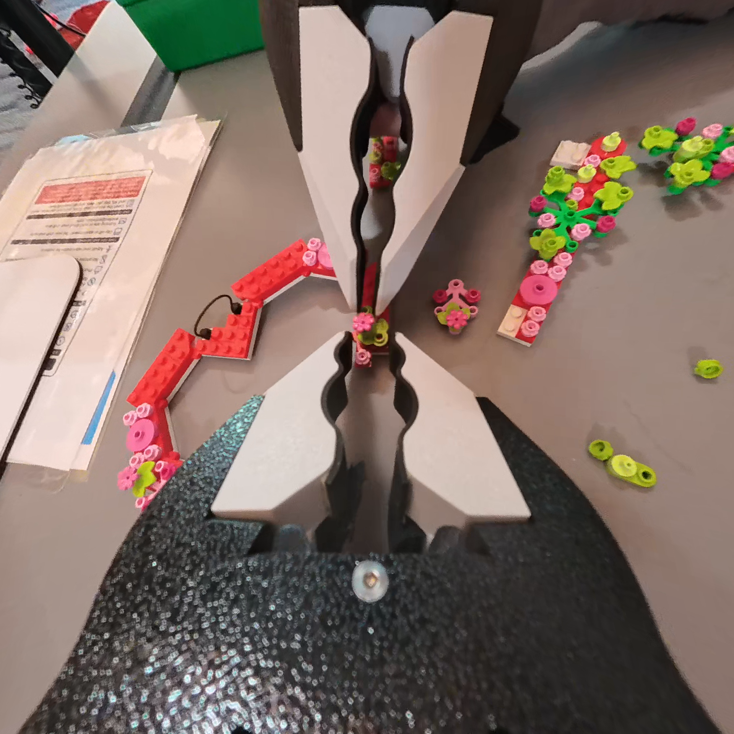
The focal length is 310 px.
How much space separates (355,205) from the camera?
0.12 metres

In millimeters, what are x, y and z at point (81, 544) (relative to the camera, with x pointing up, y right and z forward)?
(-89, -144, 155)

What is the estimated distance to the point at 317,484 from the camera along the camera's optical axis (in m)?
0.07

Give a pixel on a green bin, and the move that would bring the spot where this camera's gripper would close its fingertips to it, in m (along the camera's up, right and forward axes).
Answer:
(198,28), offset (0.289, -0.151, 0.124)

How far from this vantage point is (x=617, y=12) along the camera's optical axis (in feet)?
0.58

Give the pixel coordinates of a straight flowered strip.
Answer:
(556, 246)

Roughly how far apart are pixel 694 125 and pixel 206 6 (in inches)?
14.71

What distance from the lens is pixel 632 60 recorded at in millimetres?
195

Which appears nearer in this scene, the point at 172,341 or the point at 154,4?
the point at 172,341

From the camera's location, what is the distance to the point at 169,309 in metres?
0.20

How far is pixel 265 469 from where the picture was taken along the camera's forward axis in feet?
0.24

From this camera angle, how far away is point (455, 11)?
0.321 ft

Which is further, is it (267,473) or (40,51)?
(40,51)

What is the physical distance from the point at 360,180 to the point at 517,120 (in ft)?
0.51

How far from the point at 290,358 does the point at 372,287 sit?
59 mm

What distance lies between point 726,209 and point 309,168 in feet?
0.65

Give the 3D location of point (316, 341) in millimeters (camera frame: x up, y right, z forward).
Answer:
(14, -28, 170)

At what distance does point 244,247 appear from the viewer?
0.21m

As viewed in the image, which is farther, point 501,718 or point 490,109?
point 490,109
